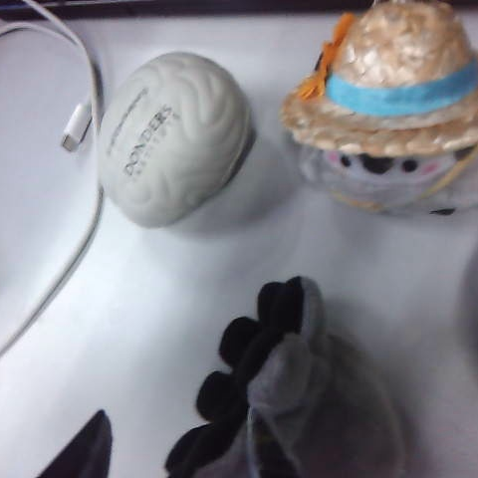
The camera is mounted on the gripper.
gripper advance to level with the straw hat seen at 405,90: 6.5cm
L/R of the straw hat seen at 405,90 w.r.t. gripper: right
